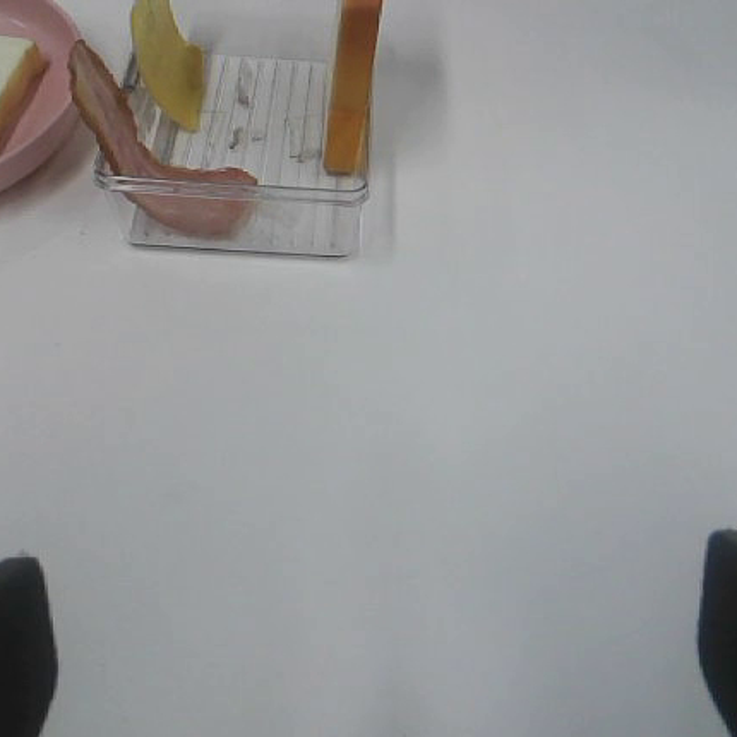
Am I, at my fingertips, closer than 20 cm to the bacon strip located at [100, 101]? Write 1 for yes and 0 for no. 0
